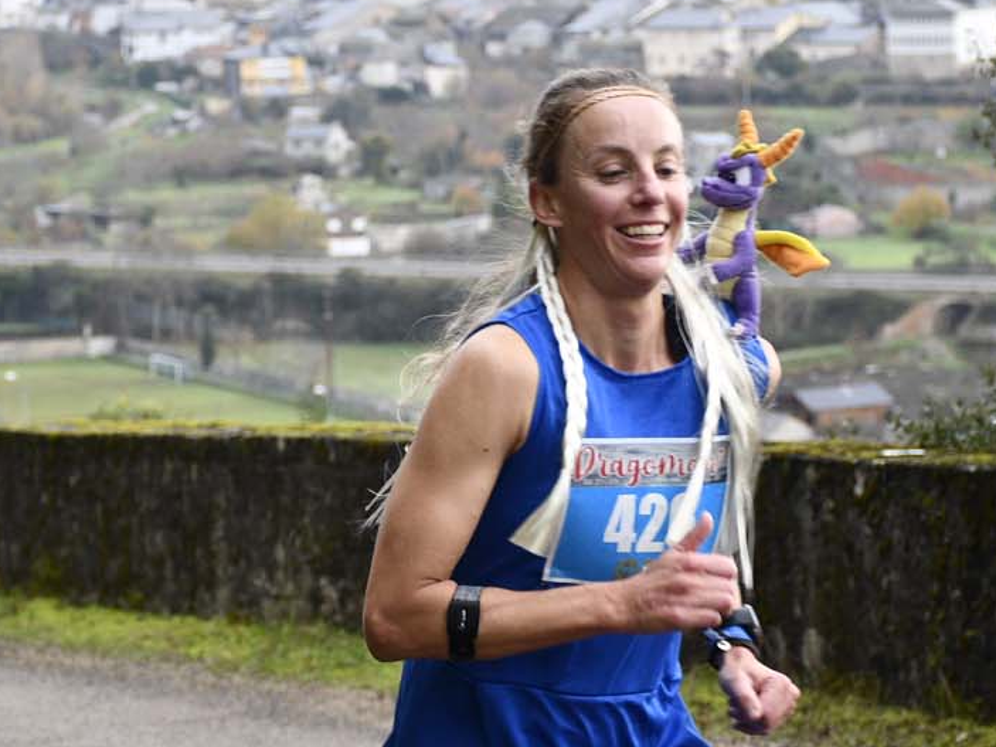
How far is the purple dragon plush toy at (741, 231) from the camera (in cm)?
405.1
